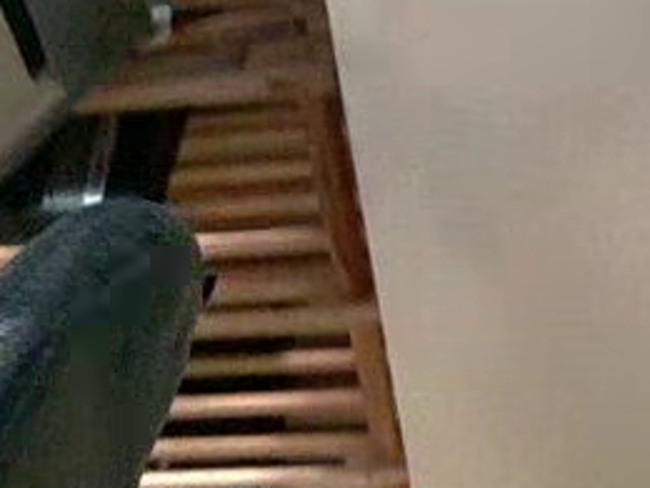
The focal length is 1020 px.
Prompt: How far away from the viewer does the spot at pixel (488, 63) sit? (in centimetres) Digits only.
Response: 44.7

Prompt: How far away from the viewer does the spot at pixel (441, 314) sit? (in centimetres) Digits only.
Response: 56.5

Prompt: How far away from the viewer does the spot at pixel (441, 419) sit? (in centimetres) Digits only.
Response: 63.9

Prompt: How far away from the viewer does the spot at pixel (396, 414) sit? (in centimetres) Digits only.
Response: 69.1

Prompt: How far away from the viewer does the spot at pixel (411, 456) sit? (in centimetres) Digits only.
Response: 67.8

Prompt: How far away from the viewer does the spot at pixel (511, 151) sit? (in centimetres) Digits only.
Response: 47.7

